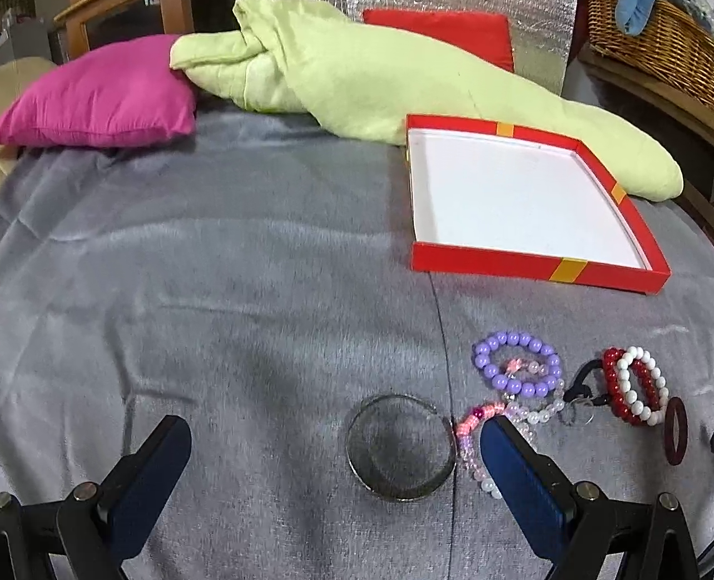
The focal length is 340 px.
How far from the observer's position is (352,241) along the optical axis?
28.9 centimetres

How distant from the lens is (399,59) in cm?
37.9

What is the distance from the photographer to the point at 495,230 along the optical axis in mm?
298

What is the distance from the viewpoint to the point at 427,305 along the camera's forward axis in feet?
0.79

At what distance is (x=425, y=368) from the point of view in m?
0.20

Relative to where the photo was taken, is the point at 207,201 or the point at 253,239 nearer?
the point at 253,239

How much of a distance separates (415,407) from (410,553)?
83mm

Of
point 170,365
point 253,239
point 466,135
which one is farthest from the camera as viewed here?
point 466,135

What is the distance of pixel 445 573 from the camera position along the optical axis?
125 mm

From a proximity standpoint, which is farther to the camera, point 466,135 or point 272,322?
point 466,135

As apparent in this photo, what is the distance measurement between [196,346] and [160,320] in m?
0.04

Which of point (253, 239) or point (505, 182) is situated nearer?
point (253, 239)

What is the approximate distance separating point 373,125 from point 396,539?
0.46 m

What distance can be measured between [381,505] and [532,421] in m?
0.10

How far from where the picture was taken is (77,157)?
0.38 m

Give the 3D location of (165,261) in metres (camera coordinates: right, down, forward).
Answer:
(-0.167, -0.029, 0.267)

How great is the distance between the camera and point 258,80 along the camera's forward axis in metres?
0.40

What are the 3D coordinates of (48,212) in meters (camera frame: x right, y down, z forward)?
(-0.441, -0.128, 0.334)

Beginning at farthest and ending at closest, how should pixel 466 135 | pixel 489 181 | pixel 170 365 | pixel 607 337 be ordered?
pixel 466 135 > pixel 489 181 > pixel 607 337 > pixel 170 365

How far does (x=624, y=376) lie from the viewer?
179mm

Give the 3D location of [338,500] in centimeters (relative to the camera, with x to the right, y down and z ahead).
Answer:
(-0.8, 10.5, 14.9)

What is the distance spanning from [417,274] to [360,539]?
0.19 metres

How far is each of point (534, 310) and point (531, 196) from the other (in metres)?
0.18
